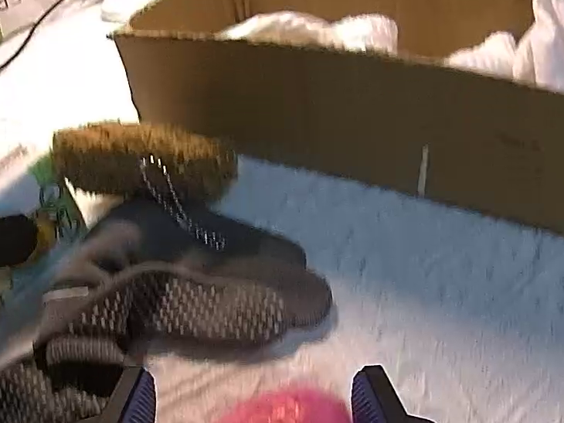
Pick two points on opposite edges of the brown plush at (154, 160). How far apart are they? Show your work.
Actual size ~ 7.2 cm
Edges: (52, 153), (236, 167)
Apparent size = sqrt((236 - 52)**2 + (167 - 153)**2) = 185 px
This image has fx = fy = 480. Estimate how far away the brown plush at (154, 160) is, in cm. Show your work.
Distance from the camera = focal length * actual size / apparent size = 480 * 7.2 / 185 = 18.7 cm
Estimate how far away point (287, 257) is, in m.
0.18
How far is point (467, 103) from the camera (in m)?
0.15
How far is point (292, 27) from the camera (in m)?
0.22
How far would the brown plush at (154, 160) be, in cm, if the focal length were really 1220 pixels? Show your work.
Distance from the camera = focal length * actual size / apparent size = 1220 * 7.2 / 185 = 47.5 cm
